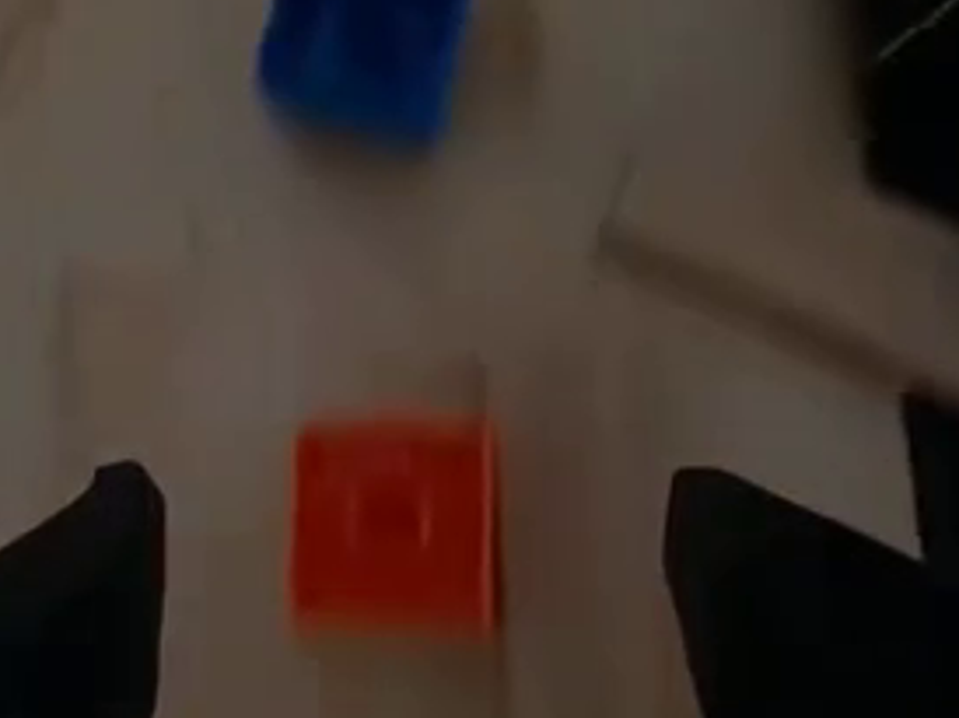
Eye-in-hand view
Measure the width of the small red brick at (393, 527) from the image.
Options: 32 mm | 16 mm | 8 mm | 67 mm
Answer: 32 mm
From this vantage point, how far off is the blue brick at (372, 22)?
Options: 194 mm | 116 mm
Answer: 194 mm
